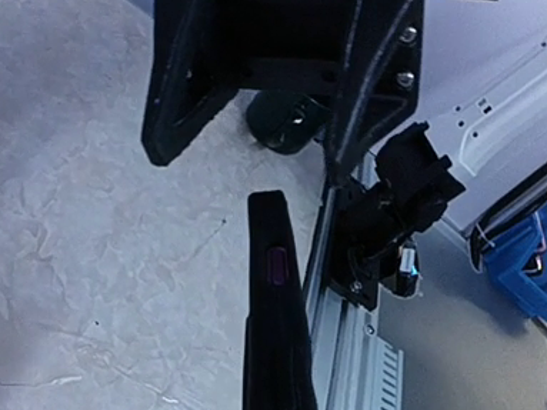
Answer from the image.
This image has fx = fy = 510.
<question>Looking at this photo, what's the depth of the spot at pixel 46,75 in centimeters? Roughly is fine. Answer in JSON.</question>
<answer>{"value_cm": 43}</answer>
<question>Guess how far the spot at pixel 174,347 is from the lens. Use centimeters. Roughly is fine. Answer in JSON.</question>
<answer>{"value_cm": 35}</answer>
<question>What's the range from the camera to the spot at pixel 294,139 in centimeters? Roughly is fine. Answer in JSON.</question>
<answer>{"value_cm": 58}</answer>
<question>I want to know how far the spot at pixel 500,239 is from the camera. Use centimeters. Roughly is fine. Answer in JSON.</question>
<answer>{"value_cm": 76}</answer>
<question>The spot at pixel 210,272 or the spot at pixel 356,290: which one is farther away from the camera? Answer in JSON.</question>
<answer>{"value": "spot at pixel 356,290"}</answer>
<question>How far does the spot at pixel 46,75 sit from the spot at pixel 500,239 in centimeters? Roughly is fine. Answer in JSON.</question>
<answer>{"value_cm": 69}</answer>
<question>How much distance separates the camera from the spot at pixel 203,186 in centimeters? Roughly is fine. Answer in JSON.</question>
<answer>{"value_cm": 47}</answer>
